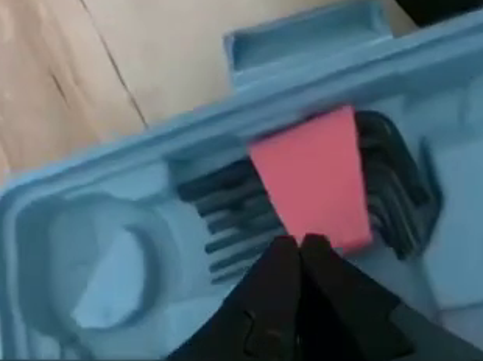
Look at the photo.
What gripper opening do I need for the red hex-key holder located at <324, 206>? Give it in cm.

Around 2.1 cm across.

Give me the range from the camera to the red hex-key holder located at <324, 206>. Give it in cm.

Looks like 11.0 cm.

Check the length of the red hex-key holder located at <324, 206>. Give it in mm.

I'd say 30 mm.

